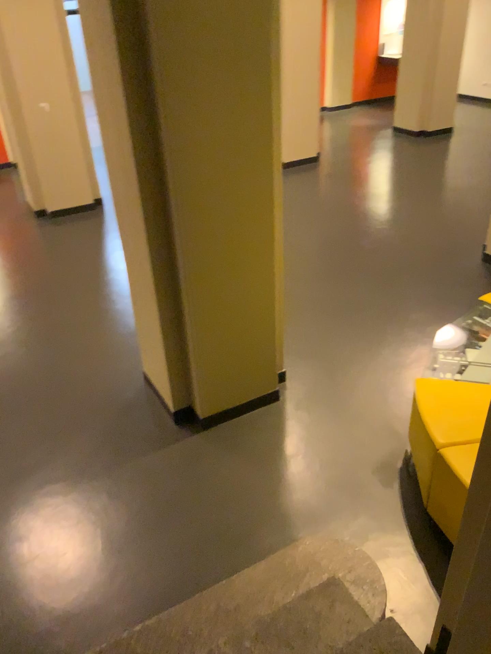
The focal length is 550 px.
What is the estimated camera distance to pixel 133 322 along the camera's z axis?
366 cm

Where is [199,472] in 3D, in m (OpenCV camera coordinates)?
(-0.25, 0.85, 3.04)

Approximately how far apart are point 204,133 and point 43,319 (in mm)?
2662

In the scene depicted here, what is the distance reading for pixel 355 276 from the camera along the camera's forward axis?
491 cm

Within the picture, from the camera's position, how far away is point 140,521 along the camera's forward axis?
2777mm

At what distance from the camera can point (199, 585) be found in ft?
8.07

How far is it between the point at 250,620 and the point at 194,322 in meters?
1.47

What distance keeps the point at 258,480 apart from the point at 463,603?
1.80 m

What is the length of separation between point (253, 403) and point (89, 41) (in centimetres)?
220

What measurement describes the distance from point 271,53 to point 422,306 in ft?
8.44

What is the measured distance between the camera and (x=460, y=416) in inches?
100.0

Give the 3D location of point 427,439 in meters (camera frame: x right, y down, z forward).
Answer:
(0.86, 0.57, 2.58)

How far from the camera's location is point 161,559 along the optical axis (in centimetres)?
258

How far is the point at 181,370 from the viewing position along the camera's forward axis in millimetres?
3205

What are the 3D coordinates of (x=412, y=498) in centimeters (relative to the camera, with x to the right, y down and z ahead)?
(86, 92, 282)

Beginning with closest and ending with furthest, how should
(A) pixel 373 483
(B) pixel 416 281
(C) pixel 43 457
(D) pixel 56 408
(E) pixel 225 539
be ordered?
1. (E) pixel 225 539
2. (A) pixel 373 483
3. (C) pixel 43 457
4. (D) pixel 56 408
5. (B) pixel 416 281

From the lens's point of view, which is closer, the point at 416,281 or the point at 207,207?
the point at 207,207

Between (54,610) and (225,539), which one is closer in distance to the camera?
(54,610)

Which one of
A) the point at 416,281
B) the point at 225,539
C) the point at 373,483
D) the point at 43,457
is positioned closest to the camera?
the point at 225,539

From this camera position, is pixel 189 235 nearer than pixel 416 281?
Yes

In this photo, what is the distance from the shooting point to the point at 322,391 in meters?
3.58

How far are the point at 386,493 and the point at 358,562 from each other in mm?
562

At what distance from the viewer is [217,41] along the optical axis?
7.62 ft
